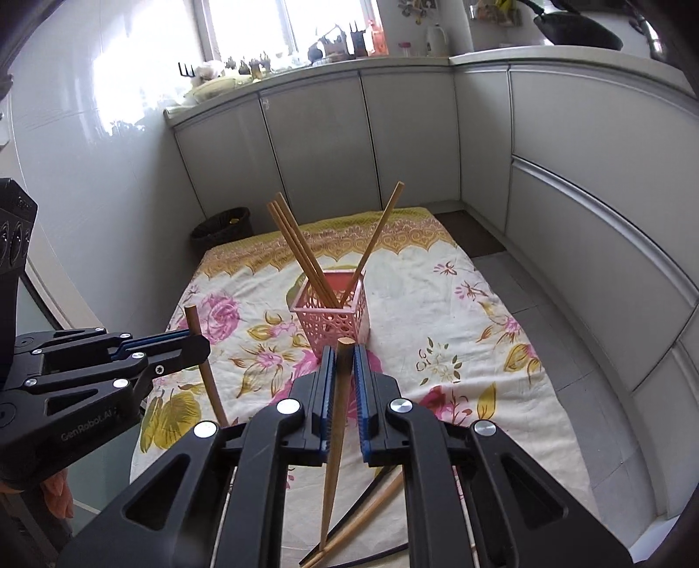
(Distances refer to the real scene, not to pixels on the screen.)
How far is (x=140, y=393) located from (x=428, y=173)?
1267 mm

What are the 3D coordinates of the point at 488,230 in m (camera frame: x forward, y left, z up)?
(1.053, -0.636, 0.260)

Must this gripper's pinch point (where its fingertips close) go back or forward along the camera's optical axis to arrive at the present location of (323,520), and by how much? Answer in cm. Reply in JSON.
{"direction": "forward", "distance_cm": 2.3}

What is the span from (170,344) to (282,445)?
0.098 m

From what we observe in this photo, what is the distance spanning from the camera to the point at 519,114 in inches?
22.31

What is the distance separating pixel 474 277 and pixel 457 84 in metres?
0.958

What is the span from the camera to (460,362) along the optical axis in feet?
1.051

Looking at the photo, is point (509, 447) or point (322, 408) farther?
point (322, 408)

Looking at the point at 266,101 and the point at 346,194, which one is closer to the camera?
the point at 266,101

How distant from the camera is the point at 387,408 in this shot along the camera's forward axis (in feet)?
0.259

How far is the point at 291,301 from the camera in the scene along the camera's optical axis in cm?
47.6

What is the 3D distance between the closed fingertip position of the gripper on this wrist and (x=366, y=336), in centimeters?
25.6

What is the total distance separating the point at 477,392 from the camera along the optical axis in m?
0.278

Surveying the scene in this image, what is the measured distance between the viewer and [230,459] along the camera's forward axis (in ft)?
0.208

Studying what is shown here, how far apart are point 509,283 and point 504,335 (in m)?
0.625

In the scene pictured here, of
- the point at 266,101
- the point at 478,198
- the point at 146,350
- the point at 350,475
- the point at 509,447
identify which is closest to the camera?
the point at 509,447

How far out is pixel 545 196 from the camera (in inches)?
23.75

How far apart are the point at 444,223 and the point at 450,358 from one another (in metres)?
1.028

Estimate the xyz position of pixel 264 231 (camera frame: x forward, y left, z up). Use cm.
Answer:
(120.4, 37.9, 26.7)

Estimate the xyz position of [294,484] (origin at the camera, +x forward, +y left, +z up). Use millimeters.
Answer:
(237, 56, -216)

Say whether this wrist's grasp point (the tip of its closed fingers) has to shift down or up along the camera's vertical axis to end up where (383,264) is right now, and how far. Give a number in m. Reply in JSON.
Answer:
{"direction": "up", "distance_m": 0.084}

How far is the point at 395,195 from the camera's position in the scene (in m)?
0.280

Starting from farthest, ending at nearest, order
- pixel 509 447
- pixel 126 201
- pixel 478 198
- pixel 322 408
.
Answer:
pixel 478 198
pixel 126 201
pixel 322 408
pixel 509 447

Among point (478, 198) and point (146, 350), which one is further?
point (478, 198)

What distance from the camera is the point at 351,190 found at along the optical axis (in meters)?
1.131

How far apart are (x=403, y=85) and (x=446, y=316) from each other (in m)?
0.986

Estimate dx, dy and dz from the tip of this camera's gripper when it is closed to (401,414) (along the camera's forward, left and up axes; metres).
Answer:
(-0.054, -0.016, -0.002)
